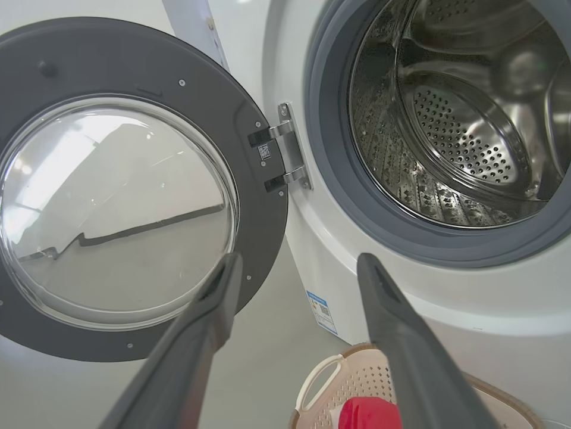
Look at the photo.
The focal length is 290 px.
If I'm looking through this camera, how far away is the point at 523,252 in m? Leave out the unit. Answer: 0.262
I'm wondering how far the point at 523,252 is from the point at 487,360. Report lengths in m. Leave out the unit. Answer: 0.151
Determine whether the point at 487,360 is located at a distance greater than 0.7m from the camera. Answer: No.
